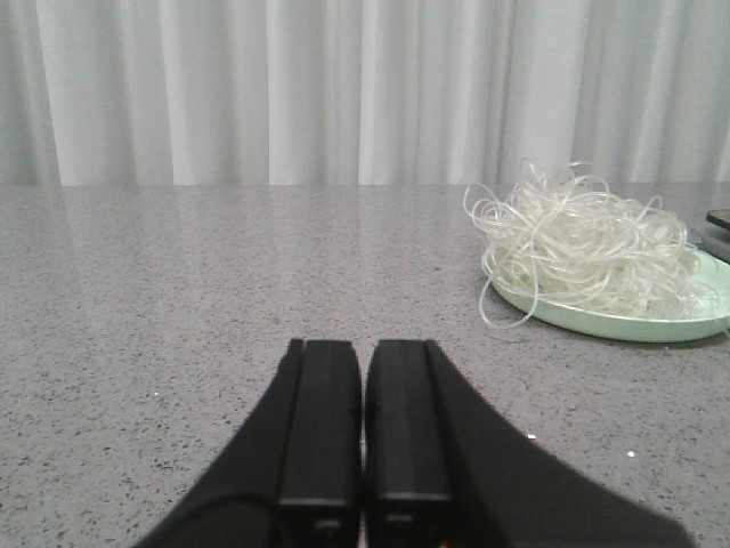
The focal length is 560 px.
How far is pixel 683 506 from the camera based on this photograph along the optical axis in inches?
8.88

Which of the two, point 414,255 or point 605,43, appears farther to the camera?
point 605,43

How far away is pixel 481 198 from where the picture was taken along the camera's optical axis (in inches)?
28.46

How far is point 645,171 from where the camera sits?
81.6 cm

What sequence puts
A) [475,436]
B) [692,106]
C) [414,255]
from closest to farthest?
[475,436] → [414,255] → [692,106]

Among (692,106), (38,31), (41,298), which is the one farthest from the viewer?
(692,106)

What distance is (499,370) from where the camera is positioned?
12.67 inches

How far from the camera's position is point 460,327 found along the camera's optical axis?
373mm

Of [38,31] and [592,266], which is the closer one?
[592,266]

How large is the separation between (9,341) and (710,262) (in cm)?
49.7

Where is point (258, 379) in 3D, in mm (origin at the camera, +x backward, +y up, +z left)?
(-312, -73, 60)

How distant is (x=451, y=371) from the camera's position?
0.332 ft

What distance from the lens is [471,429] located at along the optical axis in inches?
3.17

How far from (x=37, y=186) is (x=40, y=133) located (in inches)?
2.96

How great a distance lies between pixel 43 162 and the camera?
794 mm

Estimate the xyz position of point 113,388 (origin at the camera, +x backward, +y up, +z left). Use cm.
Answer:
(-30.3, -7.5, 13.6)

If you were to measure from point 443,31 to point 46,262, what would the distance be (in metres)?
0.548

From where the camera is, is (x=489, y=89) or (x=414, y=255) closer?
(x=414, y=255)

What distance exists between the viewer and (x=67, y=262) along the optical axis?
1.605 feet

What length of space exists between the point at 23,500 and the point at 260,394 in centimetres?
11.1

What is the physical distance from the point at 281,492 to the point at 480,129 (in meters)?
0.766

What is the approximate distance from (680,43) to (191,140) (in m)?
0.681

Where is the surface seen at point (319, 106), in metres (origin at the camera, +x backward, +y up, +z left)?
(-0.777, 0.197, 0.064)
